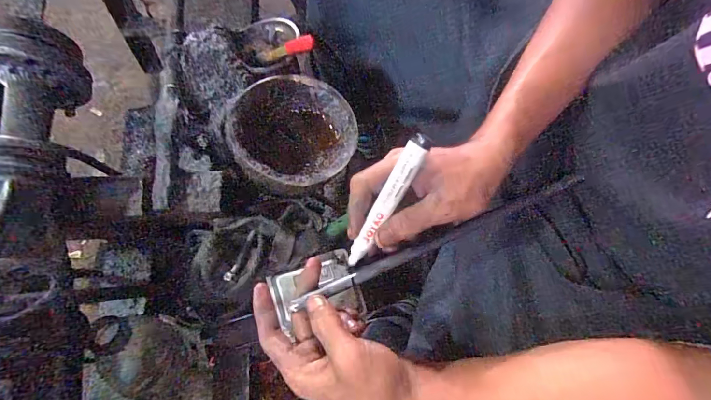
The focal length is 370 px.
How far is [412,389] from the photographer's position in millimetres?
273

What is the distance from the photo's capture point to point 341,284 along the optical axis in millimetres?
314

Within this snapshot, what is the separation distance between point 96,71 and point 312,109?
3.714 ft

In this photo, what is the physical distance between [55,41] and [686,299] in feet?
1.797

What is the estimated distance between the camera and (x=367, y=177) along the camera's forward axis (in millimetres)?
294

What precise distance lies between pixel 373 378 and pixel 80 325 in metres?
0.244

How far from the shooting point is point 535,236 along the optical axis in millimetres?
355

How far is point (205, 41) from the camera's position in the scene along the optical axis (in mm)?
374

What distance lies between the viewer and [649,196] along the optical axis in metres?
0.312

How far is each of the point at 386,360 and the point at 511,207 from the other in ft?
0.644

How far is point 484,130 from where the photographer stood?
1.074ft

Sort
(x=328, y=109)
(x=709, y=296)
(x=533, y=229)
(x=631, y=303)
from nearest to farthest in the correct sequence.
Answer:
(x=709, y=296), (x=631, y=303), (x=533, y=229), (x=328, y=109)

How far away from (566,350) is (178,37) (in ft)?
1.467

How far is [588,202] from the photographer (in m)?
0.338

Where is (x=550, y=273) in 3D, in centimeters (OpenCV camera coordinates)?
(18.0, 6.8, 34.4)

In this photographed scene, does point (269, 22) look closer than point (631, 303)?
No

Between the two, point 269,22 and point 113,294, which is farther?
point 269,22

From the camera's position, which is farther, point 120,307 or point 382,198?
point 120,307

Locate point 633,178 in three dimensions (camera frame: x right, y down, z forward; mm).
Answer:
(240, -19, 321)

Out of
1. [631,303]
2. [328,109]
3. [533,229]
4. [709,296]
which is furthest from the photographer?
[328,109]

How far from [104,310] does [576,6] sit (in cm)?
48.2

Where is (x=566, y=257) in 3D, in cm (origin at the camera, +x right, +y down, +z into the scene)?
(19.2, 5.2, 33.8)

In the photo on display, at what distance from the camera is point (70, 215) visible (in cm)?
29.8
